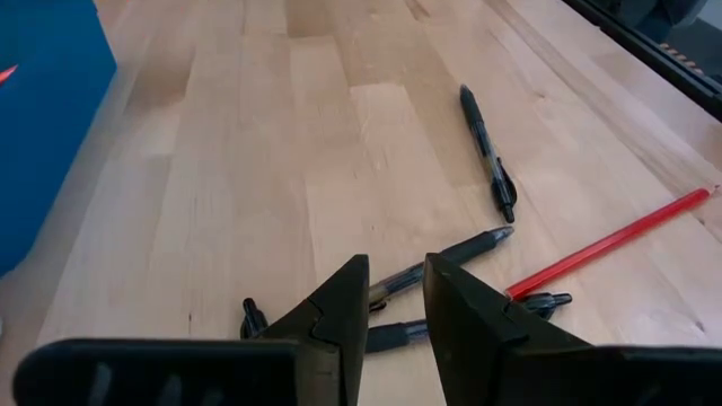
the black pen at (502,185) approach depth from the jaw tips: 12.5 cm
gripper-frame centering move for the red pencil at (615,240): right 13.6 cm / down 3.5 cm
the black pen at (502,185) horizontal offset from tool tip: right 7.7 cm
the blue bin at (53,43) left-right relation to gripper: left
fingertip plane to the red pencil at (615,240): 9.5 cm
